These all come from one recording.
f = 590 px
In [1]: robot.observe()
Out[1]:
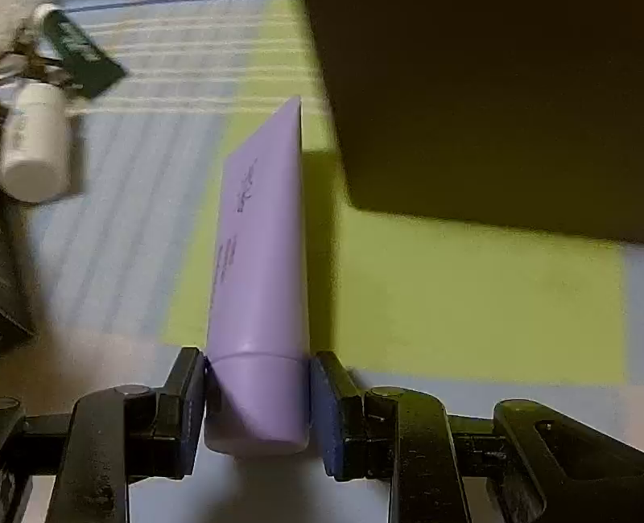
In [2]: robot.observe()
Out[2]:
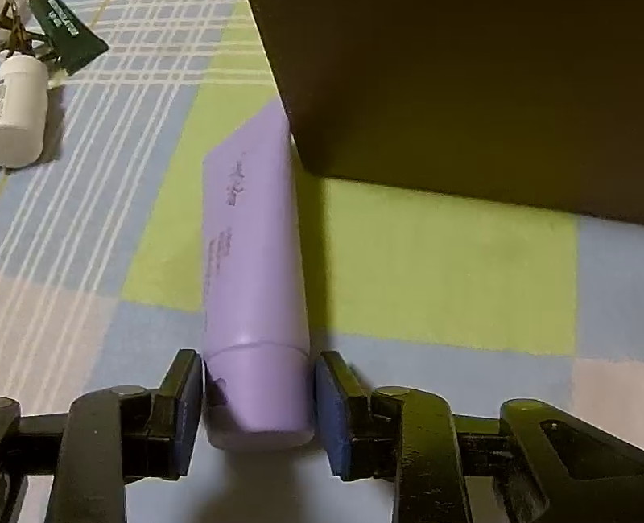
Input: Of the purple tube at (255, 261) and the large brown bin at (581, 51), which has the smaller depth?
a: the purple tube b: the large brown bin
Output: b
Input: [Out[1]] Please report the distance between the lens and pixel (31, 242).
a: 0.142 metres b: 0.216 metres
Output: b
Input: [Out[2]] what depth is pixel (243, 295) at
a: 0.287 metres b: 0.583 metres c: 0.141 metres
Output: c
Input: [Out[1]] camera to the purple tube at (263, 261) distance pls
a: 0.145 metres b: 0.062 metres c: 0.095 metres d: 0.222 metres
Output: a
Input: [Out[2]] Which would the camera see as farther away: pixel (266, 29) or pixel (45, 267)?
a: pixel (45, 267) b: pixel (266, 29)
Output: a
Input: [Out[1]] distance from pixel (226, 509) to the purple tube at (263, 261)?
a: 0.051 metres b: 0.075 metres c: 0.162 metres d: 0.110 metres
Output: b
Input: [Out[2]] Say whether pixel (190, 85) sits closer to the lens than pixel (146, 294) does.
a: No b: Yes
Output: a
